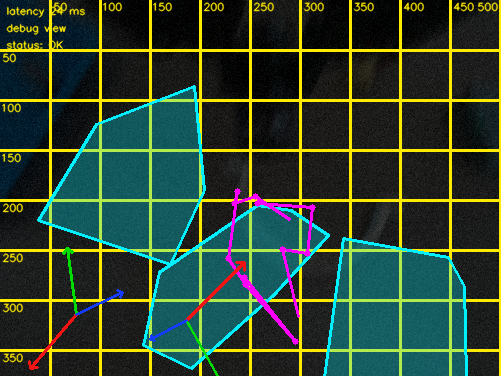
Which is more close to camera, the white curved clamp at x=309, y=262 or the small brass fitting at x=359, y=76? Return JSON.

{"result": "white curved clamp"}

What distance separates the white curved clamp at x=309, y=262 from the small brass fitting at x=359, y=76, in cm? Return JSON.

{"result_cm": 24.0}

